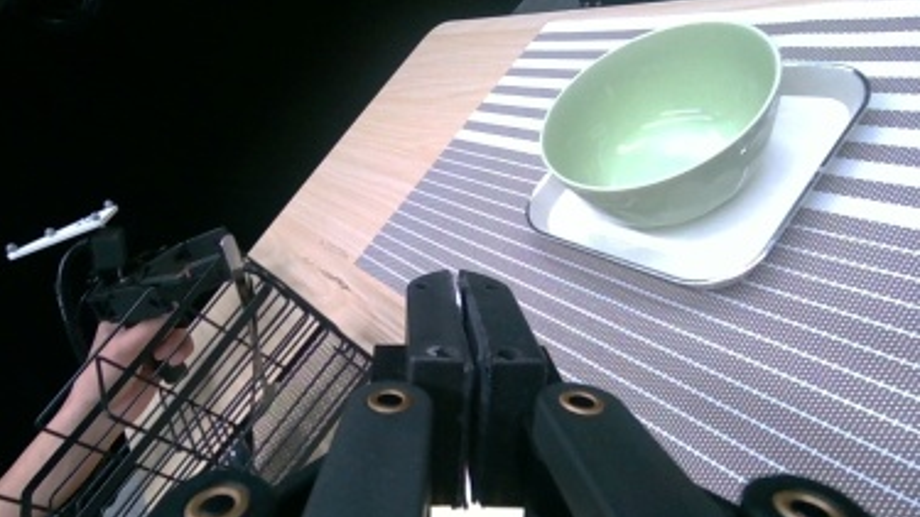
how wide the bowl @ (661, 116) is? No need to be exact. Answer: 0.12 metres.
